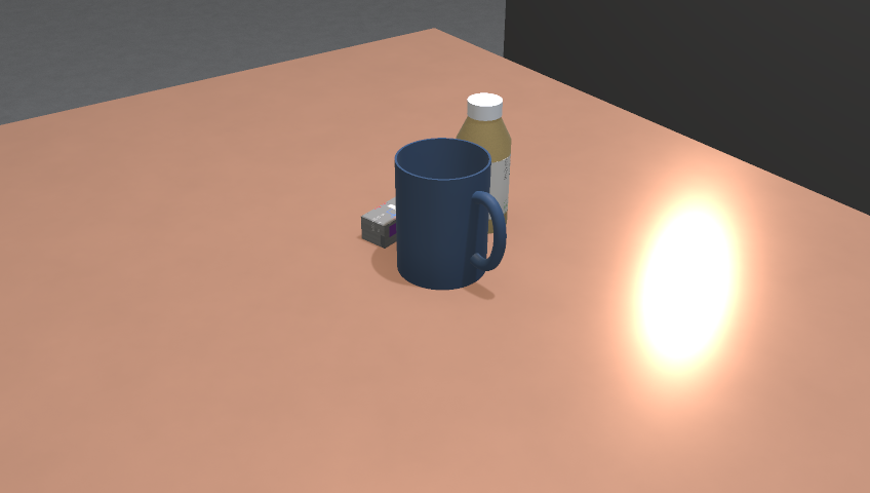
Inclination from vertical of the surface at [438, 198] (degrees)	0°
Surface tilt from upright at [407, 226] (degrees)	0°
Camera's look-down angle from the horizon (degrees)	31°
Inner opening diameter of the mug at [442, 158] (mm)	73 mm
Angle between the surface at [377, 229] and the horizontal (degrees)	89°
